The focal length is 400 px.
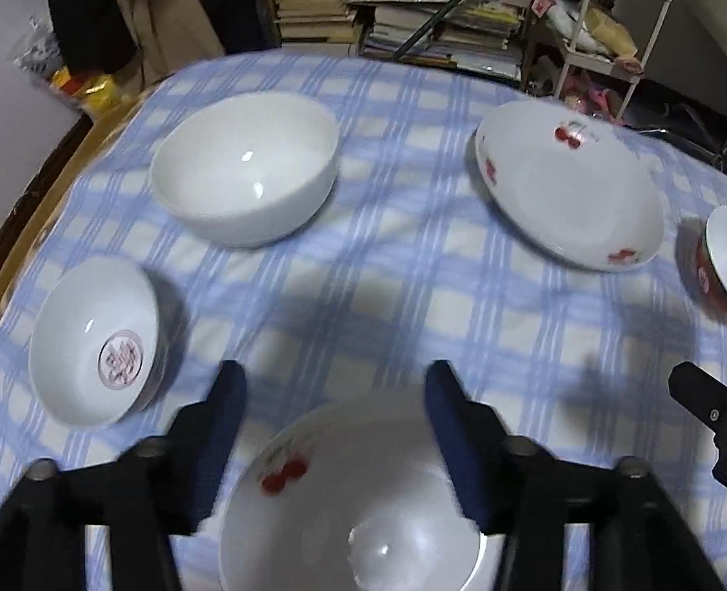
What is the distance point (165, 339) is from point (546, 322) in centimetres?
24.6

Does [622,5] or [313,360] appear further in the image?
[622,5]

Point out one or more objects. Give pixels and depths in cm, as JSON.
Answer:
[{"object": "red emblem", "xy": [119, 360], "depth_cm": 24.1}, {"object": "large white bowl", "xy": [246, 167], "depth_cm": 29.9}, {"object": "deep white cherry-print plate", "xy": [362, 557], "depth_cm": 19.6}]

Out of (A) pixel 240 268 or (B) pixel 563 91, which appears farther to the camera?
(B) pixel 563 91

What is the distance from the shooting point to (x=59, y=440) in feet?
0.71

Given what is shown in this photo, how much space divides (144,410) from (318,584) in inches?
6.21

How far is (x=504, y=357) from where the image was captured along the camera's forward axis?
246mm

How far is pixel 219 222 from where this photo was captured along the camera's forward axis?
22.0 centimetres

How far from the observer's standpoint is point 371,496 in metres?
0.21

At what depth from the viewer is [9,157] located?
2.317ft

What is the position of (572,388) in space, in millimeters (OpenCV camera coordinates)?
(141, 64, 238)

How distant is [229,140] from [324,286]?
144 millimetres

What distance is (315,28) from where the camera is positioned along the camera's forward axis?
842mm

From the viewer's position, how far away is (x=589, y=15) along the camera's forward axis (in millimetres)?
582

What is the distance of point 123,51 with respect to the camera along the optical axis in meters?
0.70

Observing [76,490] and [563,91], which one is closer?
[76,490]

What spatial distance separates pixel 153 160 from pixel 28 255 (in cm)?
22.2

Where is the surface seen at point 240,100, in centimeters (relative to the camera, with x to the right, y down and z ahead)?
(-9.6, -15.4, 28.0)
